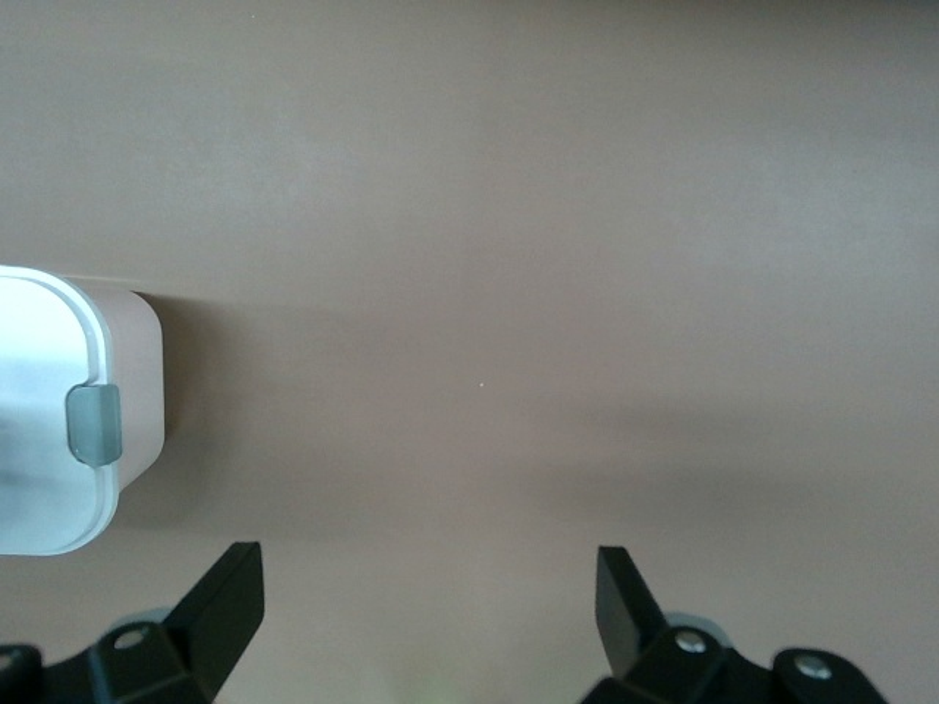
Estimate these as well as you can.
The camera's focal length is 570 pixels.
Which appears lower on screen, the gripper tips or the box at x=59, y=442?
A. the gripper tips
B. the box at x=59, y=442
A. the gripper tips
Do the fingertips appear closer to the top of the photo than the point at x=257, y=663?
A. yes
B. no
A. yes
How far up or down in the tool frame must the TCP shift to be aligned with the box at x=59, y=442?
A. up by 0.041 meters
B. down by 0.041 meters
B. down by 0.041 meters
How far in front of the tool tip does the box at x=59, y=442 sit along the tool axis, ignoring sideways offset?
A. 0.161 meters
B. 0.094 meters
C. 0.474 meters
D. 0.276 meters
D. 0.276 meters
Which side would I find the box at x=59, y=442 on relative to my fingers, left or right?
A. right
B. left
B. left
